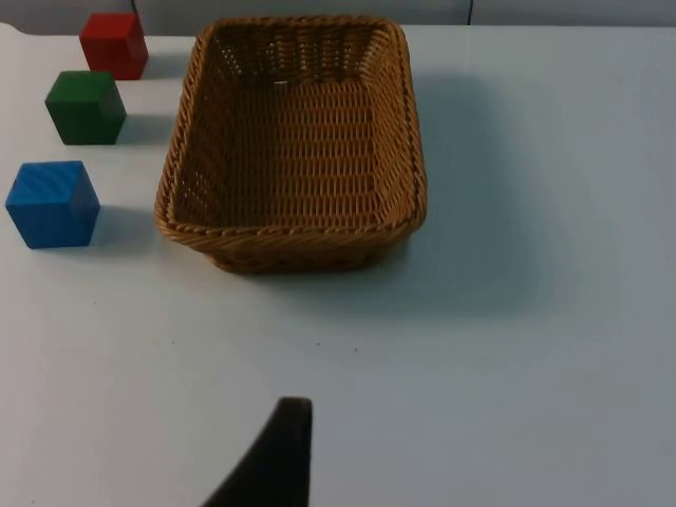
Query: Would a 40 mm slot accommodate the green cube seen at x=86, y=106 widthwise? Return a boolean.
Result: false
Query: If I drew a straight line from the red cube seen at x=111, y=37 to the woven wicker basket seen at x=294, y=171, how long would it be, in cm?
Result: 25.2 cm
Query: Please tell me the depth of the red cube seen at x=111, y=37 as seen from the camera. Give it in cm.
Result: 65.5 cm
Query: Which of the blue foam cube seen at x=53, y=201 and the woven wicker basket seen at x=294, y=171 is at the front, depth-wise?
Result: the blue foam cube
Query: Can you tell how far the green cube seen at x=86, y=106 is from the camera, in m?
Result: 0.585 m
